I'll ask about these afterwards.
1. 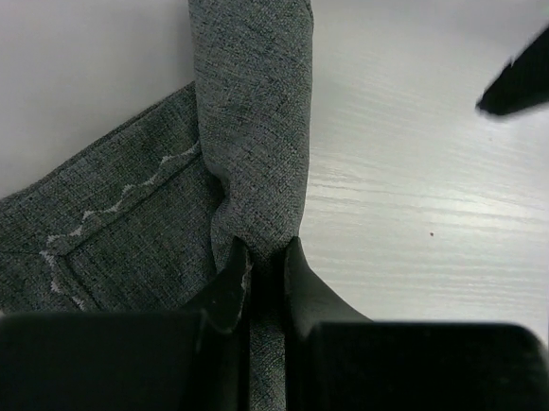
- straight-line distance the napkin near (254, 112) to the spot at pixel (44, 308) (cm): 10.9
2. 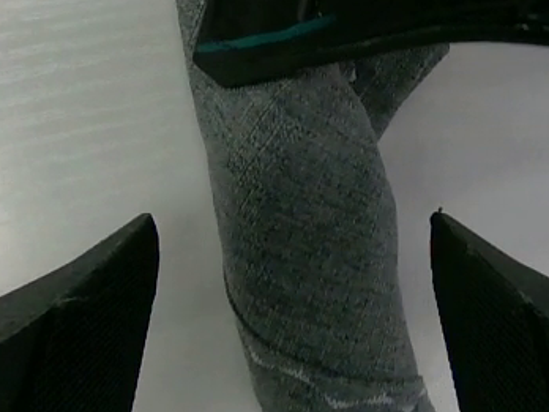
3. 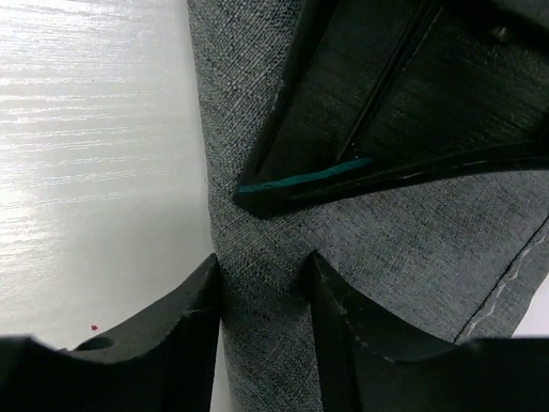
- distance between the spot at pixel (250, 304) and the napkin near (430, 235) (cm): 8.7
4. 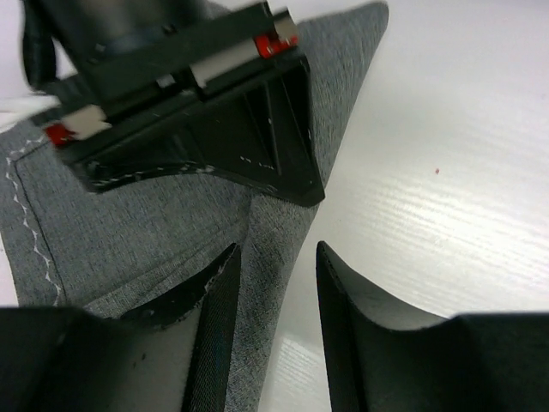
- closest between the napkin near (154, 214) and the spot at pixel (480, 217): spot at pixel (480, 217)
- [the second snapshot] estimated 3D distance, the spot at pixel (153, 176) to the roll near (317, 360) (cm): 6.7
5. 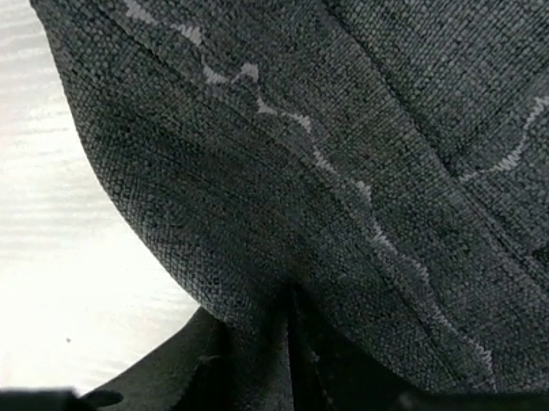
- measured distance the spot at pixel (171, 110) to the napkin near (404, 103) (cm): 4.6
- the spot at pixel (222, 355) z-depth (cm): 11.5
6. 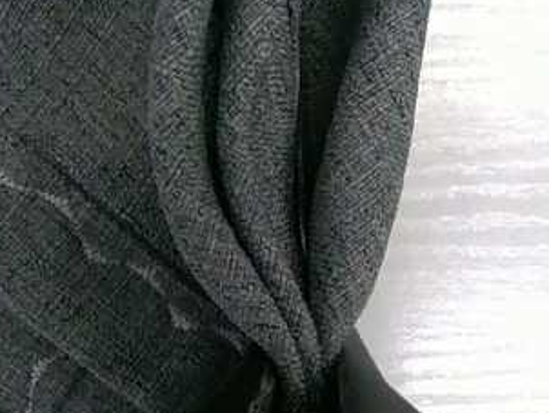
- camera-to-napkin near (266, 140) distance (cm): 12.4
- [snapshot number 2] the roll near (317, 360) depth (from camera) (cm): 16.2
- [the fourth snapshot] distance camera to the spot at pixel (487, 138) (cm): 19.1
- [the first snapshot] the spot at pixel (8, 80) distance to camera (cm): 14.1
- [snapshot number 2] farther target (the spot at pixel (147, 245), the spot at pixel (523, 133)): spot at pixel (523, 133)
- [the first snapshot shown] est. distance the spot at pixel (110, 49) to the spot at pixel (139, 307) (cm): 10.8
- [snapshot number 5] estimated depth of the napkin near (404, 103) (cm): 10.7
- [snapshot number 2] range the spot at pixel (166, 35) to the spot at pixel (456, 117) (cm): 9.6
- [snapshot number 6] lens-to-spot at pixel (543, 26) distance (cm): 15.0
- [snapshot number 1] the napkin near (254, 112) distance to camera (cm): 14.1
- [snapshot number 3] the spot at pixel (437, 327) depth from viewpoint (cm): 19.7
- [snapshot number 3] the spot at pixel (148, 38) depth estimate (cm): 12.9
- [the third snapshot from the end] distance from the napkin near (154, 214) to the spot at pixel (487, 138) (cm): 21.0
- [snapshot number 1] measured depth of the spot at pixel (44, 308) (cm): 13.9
